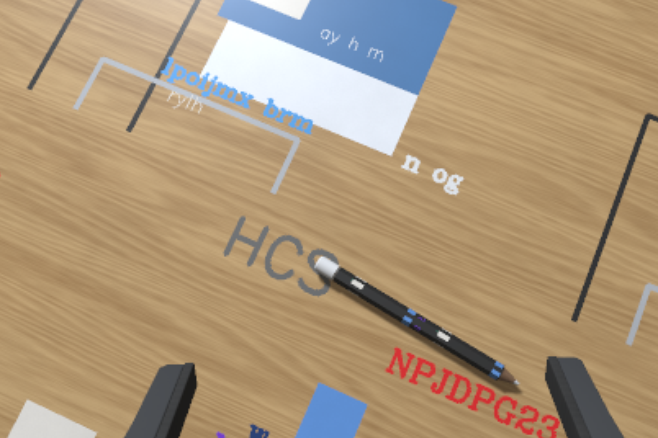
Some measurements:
Is the pencil located at (414,321) leftward or rightward of the gripper?

right

Please check if the fingers are aligned to the point at (588,54) within 2 in.

no

How far is it, along the gripper's heading, from the fingertips to the pencil located at (414,321) (inches)? Leave out the unit.

6.5

how far to the point at (23,69) from the fingertips
Give it in inches. Leave out the unit.

12.9

What distance along the pointing axis separates the jaws from the point at (588,54) (inches)? Leave out the unit.

10.0

